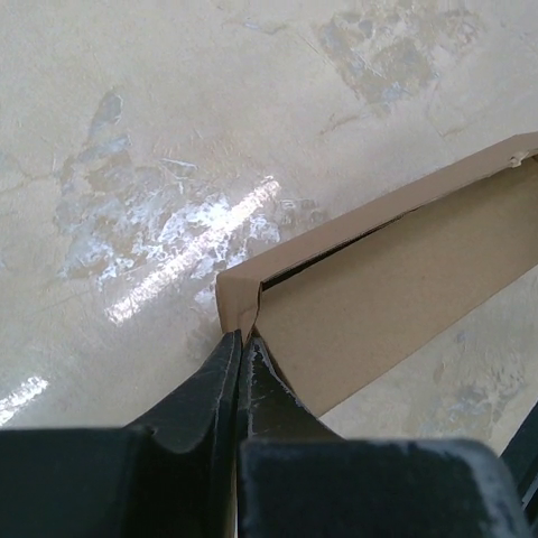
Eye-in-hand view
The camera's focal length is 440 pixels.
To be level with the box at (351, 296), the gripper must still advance 3 cm.
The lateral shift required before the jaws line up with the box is 4 cm right.
